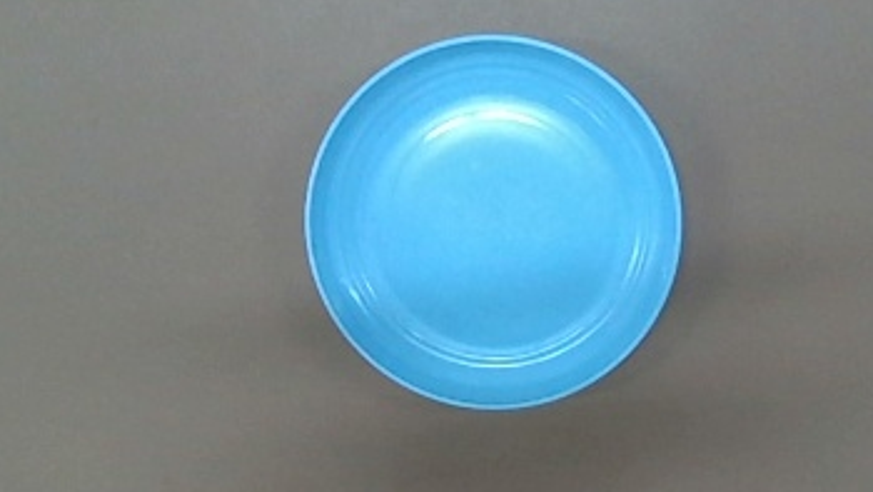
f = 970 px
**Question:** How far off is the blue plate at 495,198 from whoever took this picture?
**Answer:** 20.5 inches.

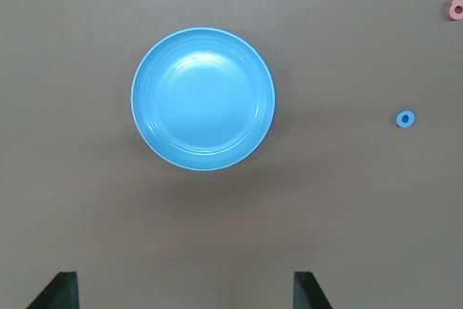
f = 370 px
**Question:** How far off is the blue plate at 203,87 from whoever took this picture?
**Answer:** 20.2 inches.

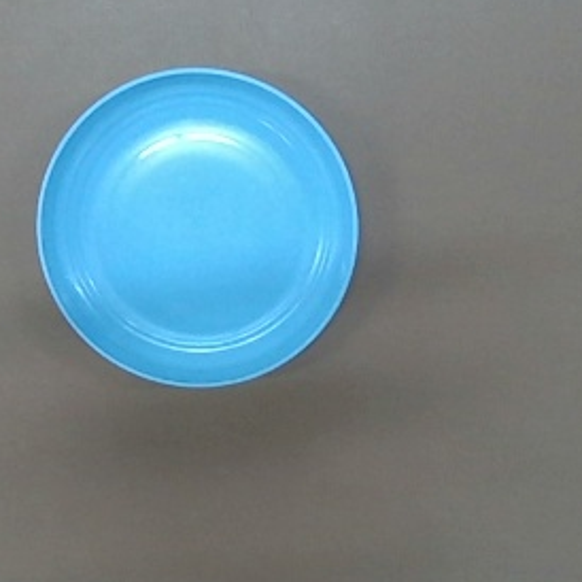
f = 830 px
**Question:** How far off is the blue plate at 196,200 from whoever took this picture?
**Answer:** 20.4 inches.

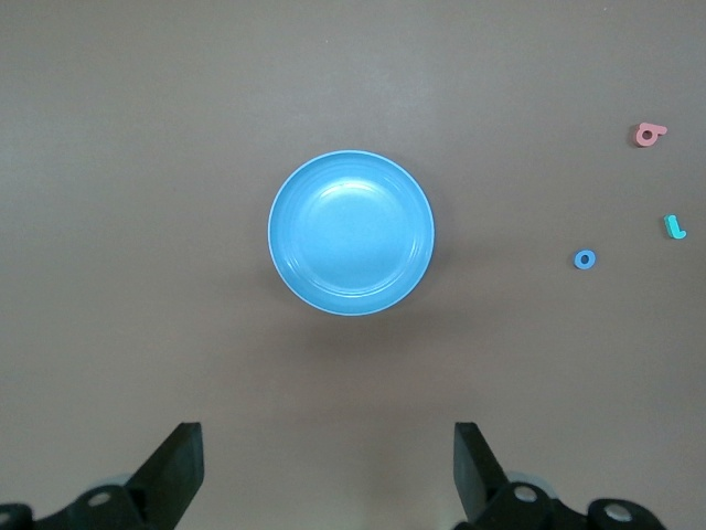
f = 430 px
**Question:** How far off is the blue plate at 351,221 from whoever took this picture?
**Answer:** 20.5 inches.

